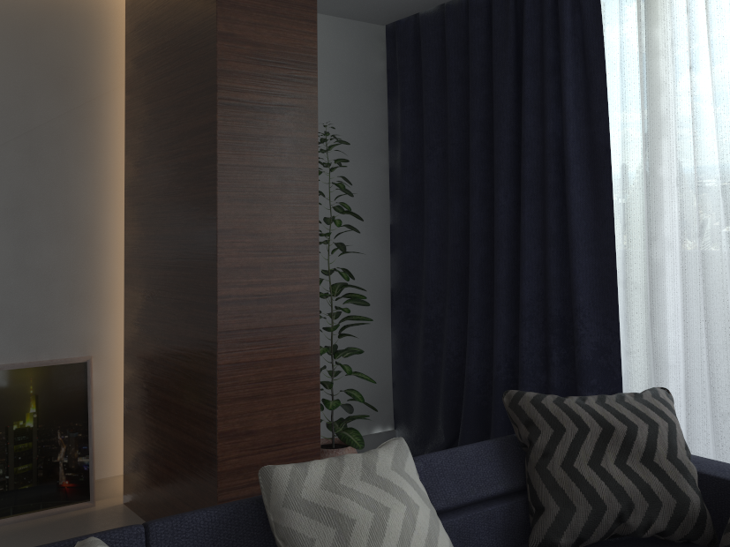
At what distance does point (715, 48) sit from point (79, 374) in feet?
10.5

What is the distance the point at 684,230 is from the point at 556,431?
1229 mm

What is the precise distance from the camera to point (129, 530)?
1.82m

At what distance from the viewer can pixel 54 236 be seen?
12.2 feet

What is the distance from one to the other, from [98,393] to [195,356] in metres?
1.01

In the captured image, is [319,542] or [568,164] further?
[568,164]

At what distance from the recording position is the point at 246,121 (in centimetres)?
300

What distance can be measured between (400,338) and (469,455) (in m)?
2.21

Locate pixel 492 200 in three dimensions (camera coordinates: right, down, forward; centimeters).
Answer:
(67, -38, 408)

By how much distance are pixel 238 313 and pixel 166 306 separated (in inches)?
20.1

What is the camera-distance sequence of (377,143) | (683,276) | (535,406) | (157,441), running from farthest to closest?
(377,143) > (157,441) > (683,276) > (535,406)

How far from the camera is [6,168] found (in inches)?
141

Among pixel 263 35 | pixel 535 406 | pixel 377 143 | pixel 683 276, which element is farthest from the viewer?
pixel 377 143

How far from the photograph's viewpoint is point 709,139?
3129mm

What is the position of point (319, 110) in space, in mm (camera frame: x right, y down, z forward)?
(-264, -934, 4410)

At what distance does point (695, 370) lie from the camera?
3246 mm

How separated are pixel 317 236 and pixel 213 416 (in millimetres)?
809

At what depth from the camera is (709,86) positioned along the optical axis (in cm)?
312

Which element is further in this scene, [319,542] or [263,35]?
[263,35]

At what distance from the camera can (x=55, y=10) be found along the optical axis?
3.66 metres

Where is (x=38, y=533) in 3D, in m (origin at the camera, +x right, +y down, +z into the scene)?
(-1.40, 1.11, 3.48)

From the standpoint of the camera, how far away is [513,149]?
389 centimetres

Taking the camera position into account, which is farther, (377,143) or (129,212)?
(377,143)
